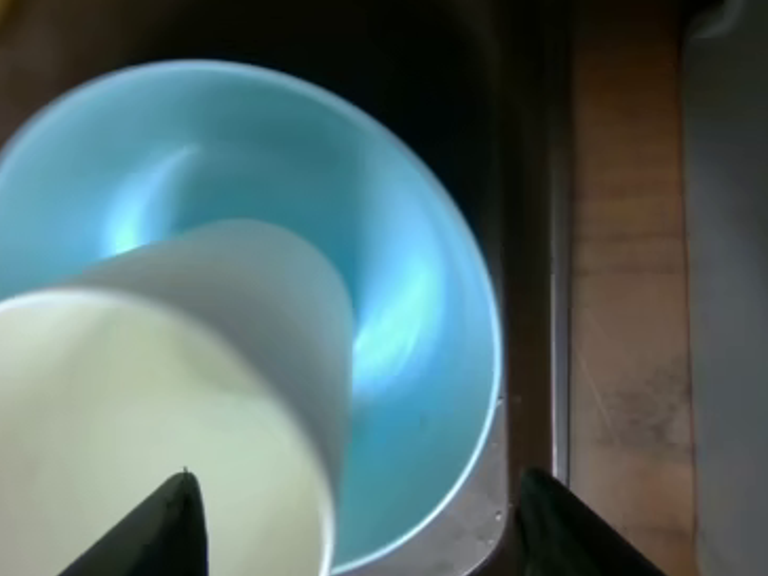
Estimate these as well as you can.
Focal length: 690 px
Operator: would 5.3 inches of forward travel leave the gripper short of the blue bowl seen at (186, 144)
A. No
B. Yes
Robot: A
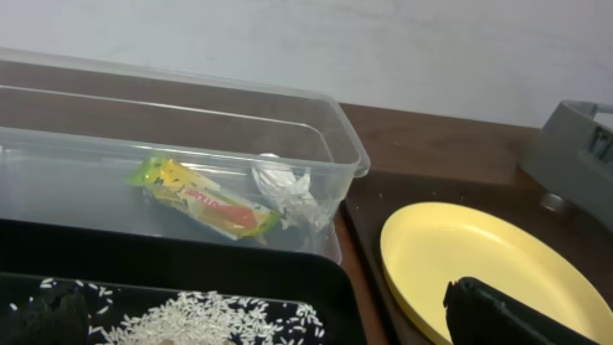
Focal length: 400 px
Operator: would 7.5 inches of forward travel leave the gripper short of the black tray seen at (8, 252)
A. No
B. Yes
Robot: A
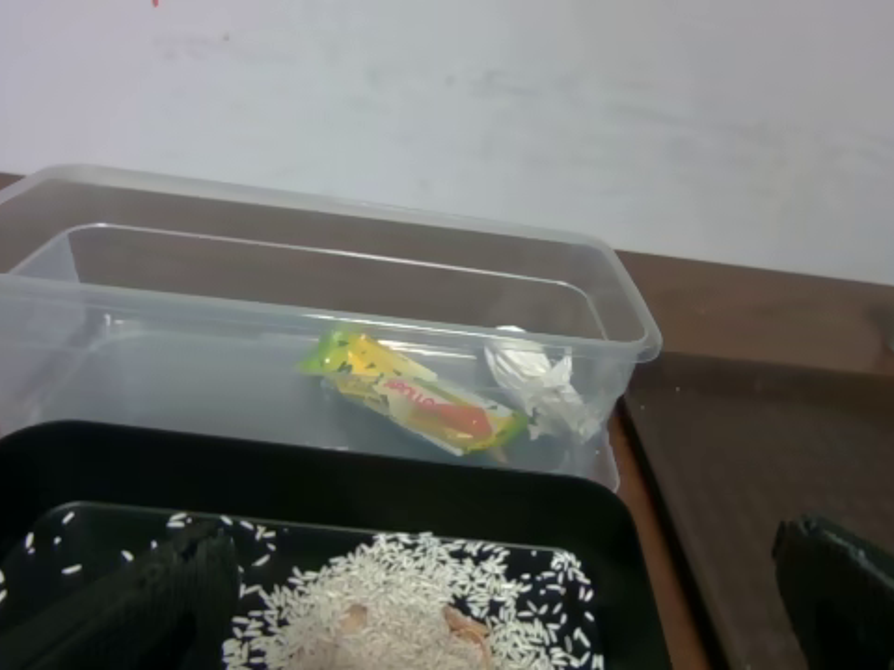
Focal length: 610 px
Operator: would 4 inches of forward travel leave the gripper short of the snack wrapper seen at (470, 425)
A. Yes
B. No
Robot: A
